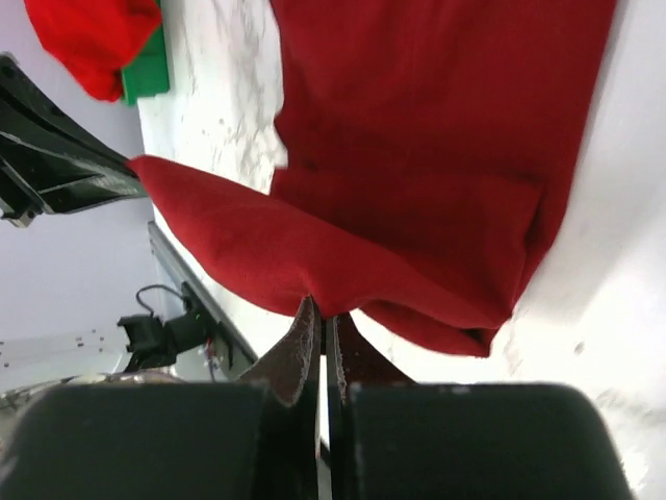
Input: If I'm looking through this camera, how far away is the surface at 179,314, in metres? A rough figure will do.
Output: I'd say 0.88 m.
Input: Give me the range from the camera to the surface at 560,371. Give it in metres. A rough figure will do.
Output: Looks like 0.22 m.
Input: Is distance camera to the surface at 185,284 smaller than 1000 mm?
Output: yes
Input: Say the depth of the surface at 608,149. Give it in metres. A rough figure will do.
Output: Its depth is about 0.17 m.
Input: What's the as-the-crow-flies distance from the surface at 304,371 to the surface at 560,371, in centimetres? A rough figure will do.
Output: About 19 cm, straight-line.
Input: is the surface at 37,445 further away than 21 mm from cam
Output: yes
